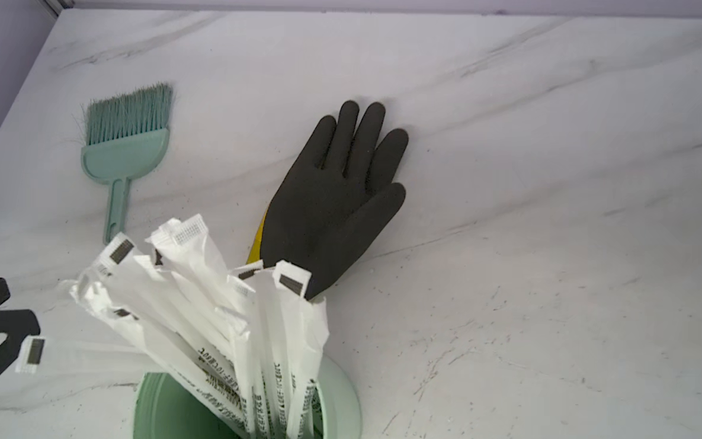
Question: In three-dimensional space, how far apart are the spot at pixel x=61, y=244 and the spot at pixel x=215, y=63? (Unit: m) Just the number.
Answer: 0.275

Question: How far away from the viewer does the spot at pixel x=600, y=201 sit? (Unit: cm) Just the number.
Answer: 36.7

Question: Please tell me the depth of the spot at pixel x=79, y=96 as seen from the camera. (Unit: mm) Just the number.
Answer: 500

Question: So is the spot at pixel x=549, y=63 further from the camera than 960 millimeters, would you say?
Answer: Nope

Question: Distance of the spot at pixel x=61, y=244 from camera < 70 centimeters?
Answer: Yep

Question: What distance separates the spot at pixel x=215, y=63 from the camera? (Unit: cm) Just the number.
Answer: 48.4

